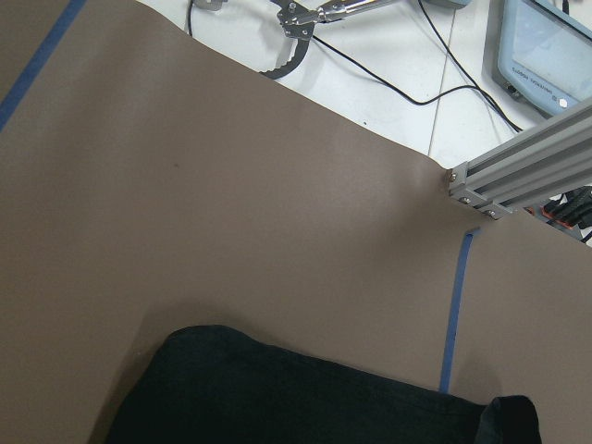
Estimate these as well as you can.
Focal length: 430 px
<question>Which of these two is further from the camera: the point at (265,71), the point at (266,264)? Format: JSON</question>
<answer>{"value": "point at (265,71)"}</answer>
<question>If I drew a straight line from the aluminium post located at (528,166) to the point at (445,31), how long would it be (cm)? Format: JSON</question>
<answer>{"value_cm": 39.5}</answer>
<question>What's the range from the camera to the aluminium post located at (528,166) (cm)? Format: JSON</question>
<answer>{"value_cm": 36.5}</answer>
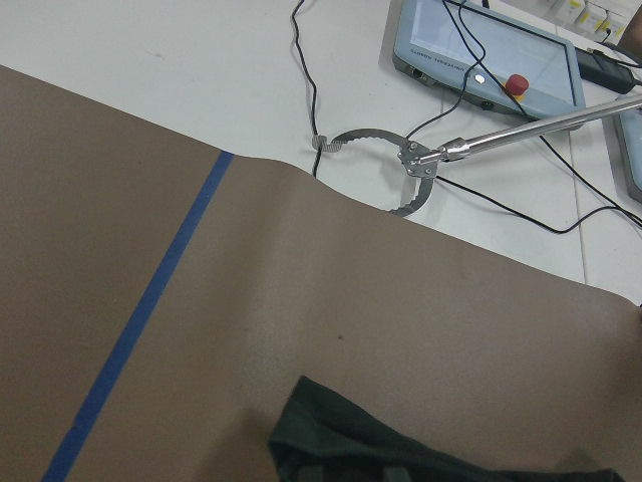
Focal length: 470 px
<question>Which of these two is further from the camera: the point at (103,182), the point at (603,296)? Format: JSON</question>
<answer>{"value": "point at (603,296)"}</answer>
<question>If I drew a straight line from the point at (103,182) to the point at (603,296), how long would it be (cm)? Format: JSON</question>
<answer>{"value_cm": 39.5}</answer>
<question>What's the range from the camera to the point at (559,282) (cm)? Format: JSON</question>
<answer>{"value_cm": 38.0}</answer>
